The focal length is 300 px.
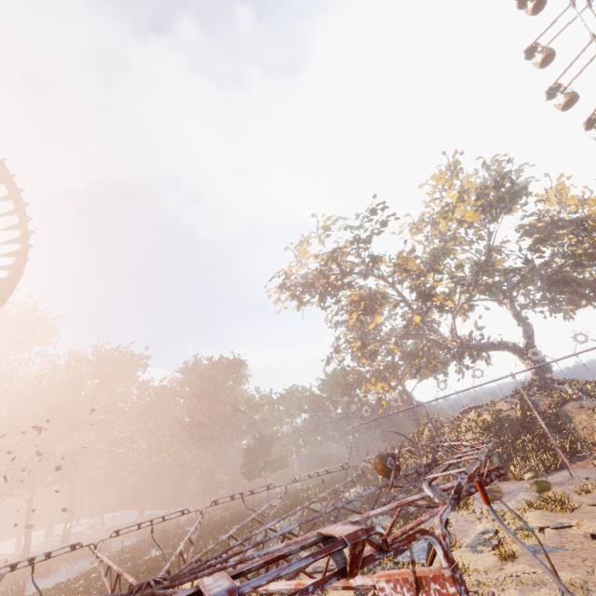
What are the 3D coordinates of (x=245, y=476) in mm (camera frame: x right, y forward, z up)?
(-7543, 42719, -25565)

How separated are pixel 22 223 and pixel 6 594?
3212 cm

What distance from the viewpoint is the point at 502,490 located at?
19.4 meters

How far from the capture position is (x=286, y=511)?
24500 millimetres

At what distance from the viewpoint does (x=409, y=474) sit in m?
4.95

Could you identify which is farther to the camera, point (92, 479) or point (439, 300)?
point (92, 479)

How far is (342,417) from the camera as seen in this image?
53.8 m

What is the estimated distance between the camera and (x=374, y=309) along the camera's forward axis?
32188 millimetres

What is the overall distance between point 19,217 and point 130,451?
68744 mm

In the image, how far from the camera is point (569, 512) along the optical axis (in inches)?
501

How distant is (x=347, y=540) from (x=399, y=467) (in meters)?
4.92

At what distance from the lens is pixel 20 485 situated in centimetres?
4150

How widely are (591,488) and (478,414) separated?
1520 cm

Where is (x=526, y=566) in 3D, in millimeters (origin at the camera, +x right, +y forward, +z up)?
(7348, 9578, -8635)

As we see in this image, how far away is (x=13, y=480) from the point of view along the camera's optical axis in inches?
1587

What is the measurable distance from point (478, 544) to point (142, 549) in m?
32.7

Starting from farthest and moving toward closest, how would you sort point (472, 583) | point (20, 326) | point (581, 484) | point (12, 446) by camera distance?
point (20, 326), point (12, 446), point (581, 484), point (472, 583)

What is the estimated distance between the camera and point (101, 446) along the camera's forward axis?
210 ft

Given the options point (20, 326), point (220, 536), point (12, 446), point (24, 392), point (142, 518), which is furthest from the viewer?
point (142, 518)

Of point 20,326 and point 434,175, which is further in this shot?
point 20,326

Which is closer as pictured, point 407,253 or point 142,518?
point 407,253

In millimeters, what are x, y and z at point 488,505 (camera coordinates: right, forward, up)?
(1450, 2270, -1578)

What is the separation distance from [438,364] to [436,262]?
14.1 meters
